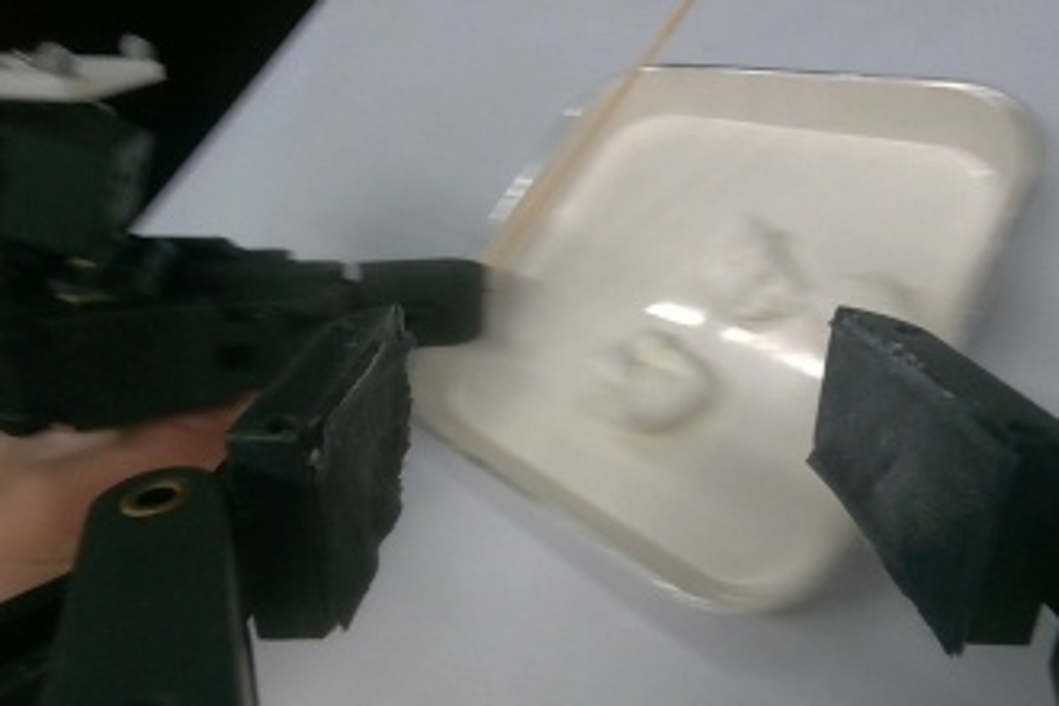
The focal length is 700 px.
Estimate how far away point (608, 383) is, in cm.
21.0
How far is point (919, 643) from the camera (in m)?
0.142
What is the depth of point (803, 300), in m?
0.192
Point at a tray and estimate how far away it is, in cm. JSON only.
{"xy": [762, 569], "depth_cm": 16.2}
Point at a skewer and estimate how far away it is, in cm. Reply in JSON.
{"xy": [620, 88], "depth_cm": 25.6}
